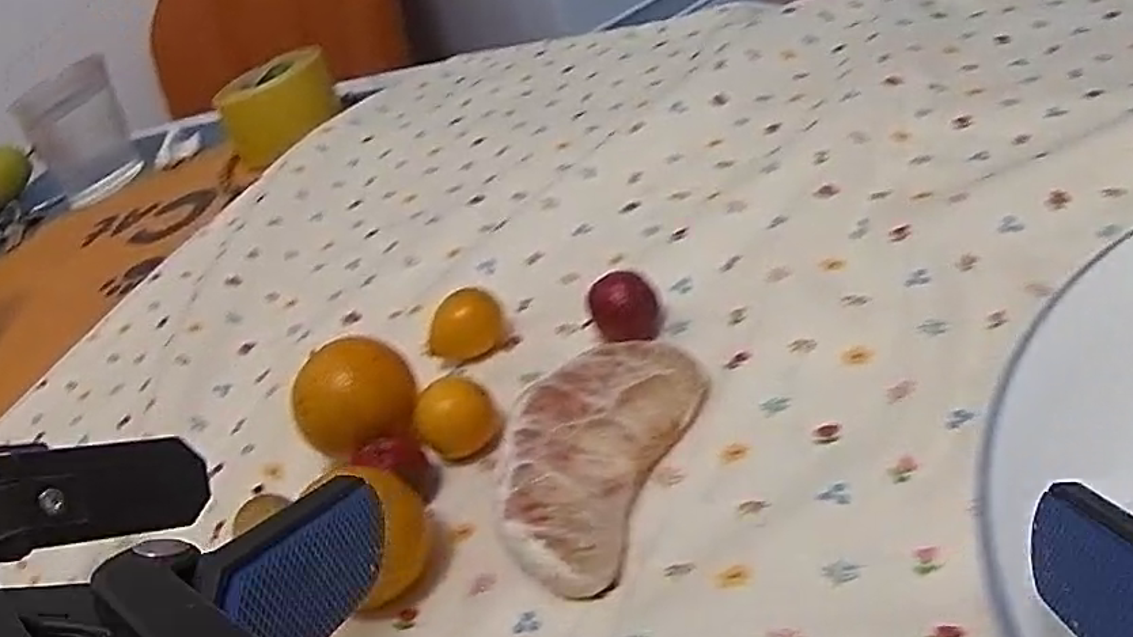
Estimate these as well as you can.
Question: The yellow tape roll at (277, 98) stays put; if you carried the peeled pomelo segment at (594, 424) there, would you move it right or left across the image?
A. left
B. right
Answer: A

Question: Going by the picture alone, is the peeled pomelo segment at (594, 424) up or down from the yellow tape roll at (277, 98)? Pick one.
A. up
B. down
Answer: B

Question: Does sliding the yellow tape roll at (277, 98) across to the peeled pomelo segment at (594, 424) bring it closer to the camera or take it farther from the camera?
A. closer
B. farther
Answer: A

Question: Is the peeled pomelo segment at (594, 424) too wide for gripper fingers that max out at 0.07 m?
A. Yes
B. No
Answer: B

